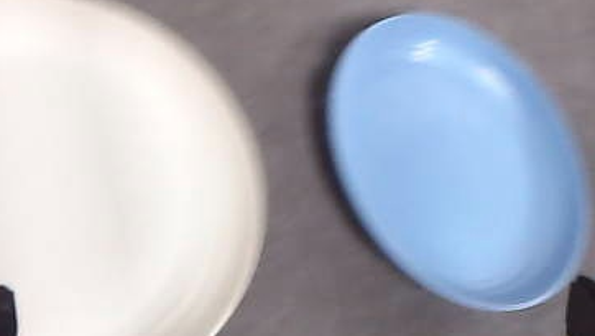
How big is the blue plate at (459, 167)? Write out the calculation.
Actual size ≈ 19.8 cm
Edge pixels: (386, 19), (529, 304)
Size in the image = sqrt((529 - 386)^2 + (304 - 19)^2) = 319 px
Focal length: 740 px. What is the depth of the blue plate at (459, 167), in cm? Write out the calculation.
Depth = focal length * actual size / size in the image = 740 * 19.8 / 319 = 45.9 cm
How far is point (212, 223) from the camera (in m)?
0.393
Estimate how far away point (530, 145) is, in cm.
52.7
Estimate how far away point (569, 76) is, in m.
0.603
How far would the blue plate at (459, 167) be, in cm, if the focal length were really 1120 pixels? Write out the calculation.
Depth = focal length * actual size / size in the image = 1120 * 19.8 / 319 = 69.5 cm
